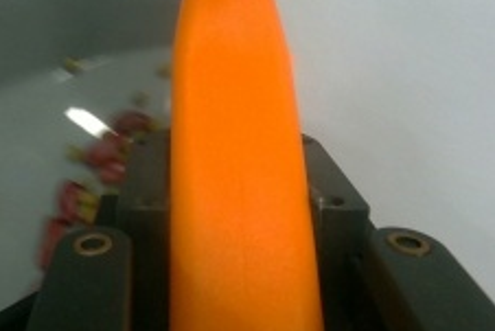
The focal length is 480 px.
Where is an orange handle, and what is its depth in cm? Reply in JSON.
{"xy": [246, 307], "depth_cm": 7.0}
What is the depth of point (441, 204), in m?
0.146
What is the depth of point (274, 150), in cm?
8.1
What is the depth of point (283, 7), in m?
0.192
